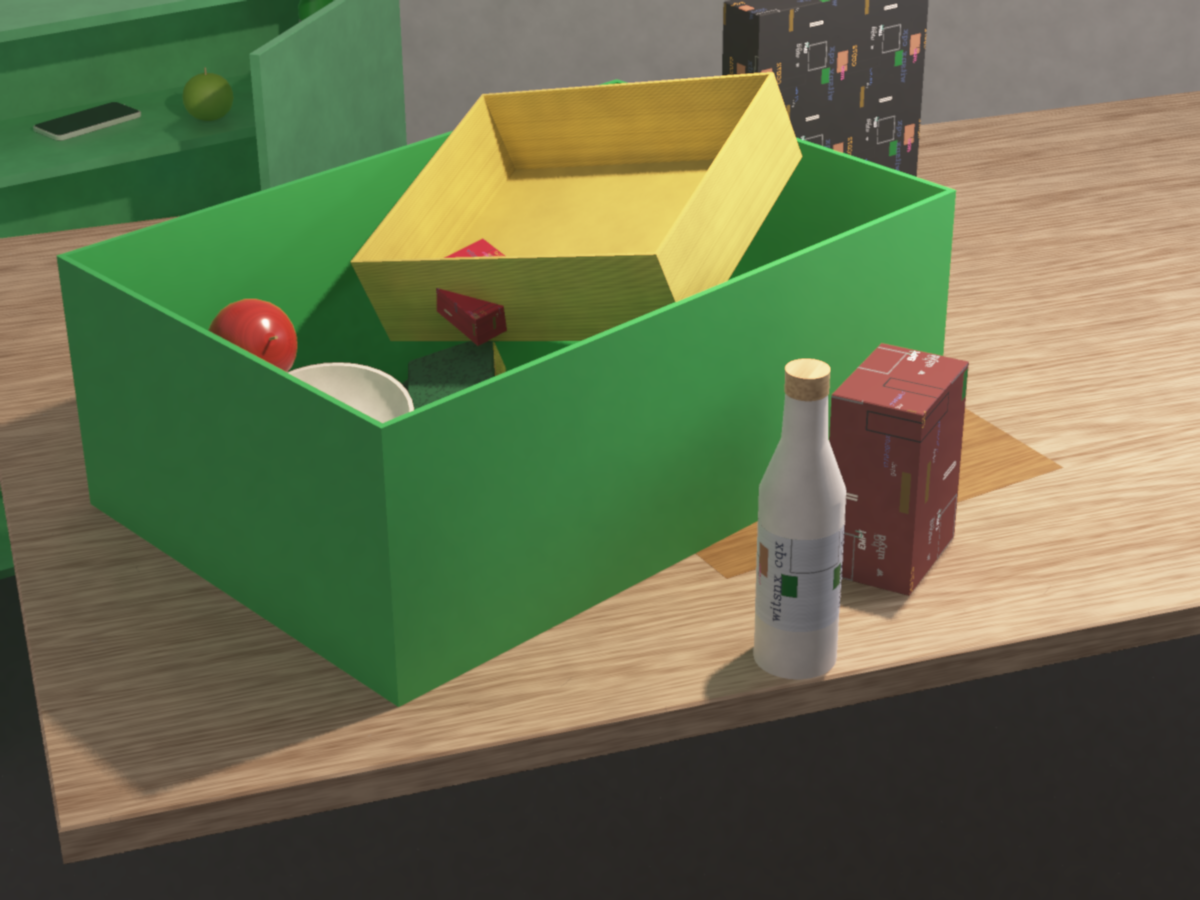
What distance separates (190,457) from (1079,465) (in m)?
0.736

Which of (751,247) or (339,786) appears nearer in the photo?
(339,786)

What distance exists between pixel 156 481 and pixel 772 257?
1.981 feet

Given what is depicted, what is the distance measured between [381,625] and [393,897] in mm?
1128

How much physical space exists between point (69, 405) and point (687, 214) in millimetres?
630

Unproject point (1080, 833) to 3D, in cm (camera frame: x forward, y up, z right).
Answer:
(261.1, -47.0, 58.9)

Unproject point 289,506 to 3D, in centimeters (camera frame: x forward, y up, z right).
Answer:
(150.4, -4.0, -21.9)

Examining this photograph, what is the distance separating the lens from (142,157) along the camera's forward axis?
300.0cm

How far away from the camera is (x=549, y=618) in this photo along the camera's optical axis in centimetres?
156.8

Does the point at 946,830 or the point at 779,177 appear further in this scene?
the point at 946,830

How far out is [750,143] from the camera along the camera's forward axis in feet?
5.534

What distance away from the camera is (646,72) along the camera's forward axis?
4.305m

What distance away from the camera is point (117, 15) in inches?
114.02

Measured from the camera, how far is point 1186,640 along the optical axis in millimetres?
2985

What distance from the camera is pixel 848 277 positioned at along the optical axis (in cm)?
168.3

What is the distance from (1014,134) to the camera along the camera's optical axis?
2.501 meters

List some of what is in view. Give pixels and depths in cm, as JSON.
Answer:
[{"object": "bin", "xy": [583, 202], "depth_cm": 182.4}, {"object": "box", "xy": [898, 463], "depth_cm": 156.3}]

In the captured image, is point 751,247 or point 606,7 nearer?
point 751,247
